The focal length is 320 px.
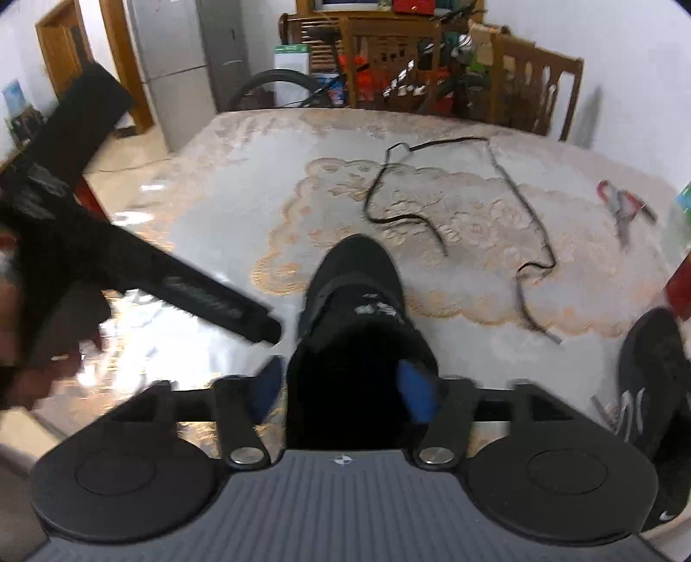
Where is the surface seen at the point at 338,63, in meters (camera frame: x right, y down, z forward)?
(-0.029, -1.089, 1.338)

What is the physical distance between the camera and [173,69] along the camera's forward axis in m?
1.488

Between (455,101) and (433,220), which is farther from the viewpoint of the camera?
(455,101)

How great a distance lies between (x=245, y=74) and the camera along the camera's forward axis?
72.81 inches

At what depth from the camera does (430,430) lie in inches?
2.51

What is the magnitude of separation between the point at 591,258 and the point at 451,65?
140.2 cm

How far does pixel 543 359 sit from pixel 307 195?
0.377 metres

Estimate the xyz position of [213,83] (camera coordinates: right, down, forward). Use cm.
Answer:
(-81.3, -124.3, 161.9)

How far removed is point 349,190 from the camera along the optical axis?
1.514 feet

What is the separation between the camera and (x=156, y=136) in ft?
7.902

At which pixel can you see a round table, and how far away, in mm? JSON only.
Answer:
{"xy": [224, 182], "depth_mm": 498}

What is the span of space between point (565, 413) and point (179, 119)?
238.2 centimetres

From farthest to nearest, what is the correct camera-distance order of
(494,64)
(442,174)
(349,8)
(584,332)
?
(349,8) → (494,64) → (442,174) → (584,332)

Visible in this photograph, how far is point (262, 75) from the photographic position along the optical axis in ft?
4.511

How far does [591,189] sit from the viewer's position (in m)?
0.472

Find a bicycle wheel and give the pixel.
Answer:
(267,87)

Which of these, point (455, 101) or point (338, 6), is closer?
point (455, 101)

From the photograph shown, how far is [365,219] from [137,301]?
1.032ft

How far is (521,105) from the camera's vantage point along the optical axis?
1043 millimetres

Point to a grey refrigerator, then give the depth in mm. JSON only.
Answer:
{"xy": [181, 65], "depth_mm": 1473}
